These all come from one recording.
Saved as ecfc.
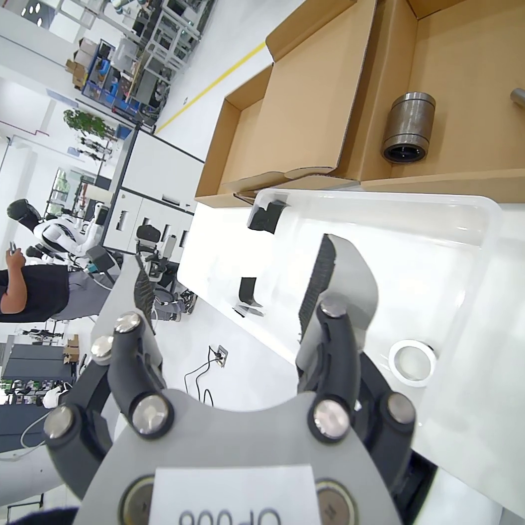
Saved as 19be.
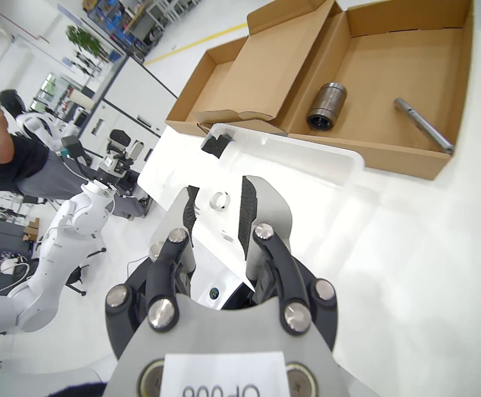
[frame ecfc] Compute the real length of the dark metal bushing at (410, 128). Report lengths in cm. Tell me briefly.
The object referred to as the dark metal bushing at (410, 128) is roughly 8.8 cm long.
